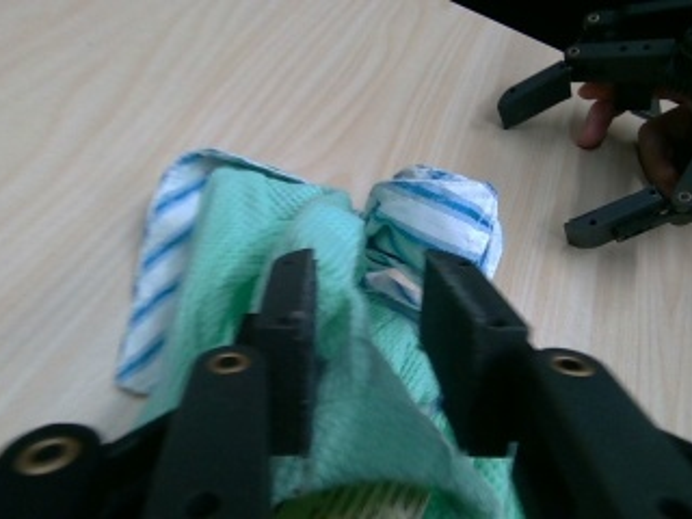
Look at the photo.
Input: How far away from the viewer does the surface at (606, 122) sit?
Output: 28.3cm
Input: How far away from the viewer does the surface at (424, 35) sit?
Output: 31.9cm
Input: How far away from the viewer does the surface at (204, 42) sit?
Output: 26.1cm
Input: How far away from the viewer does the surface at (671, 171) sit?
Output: 26.4cm
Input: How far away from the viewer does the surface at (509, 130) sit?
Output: 28.3cm
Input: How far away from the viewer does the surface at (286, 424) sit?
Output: 7.7cm
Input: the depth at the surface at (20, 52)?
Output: 22.3cm
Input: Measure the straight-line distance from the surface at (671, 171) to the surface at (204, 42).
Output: 27.0cm
